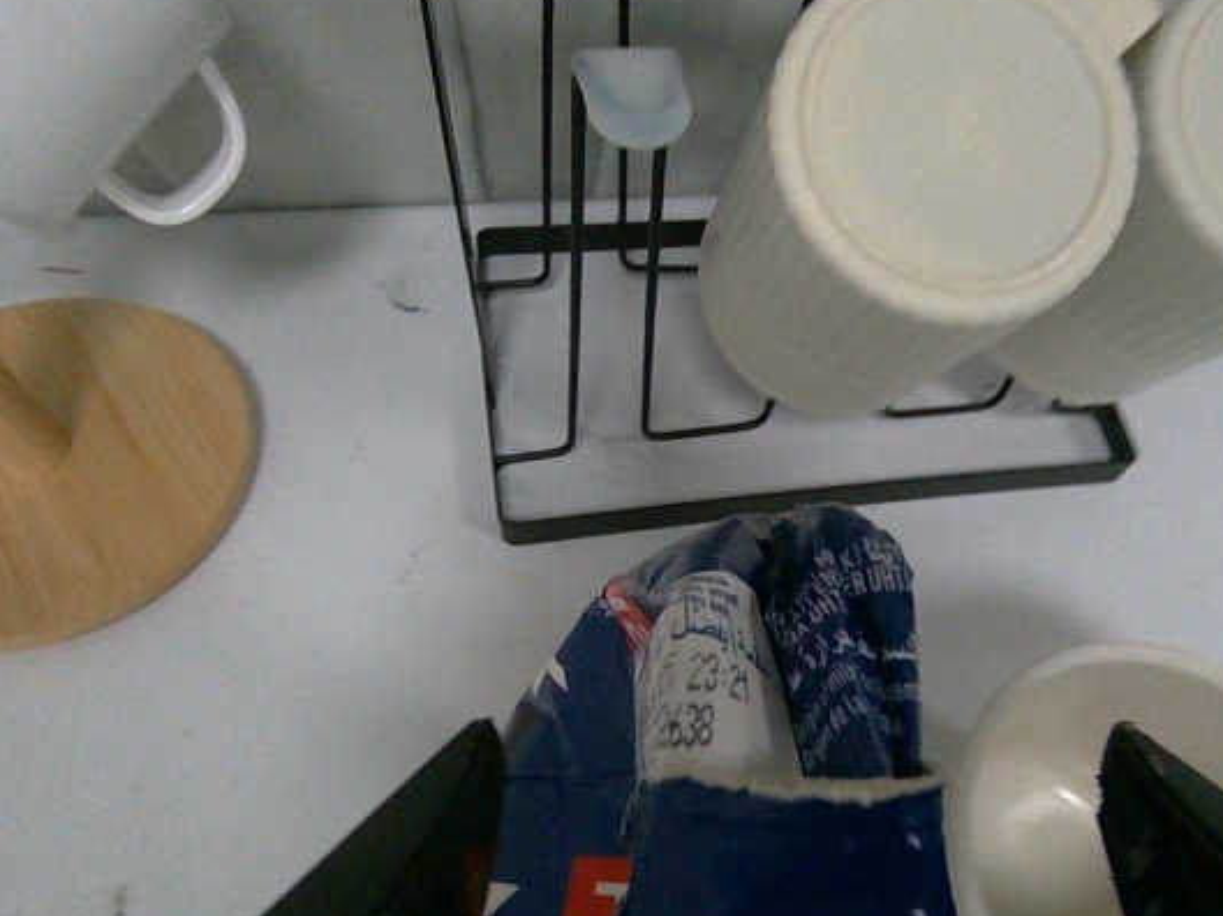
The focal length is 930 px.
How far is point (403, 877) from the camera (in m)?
0.074
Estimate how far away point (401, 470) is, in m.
0.305
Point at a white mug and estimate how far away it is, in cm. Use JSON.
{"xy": [935, 174], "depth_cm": 17.3}
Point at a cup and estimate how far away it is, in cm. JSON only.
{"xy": [82, 52], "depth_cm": 18.9}
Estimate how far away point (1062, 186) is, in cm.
17.7
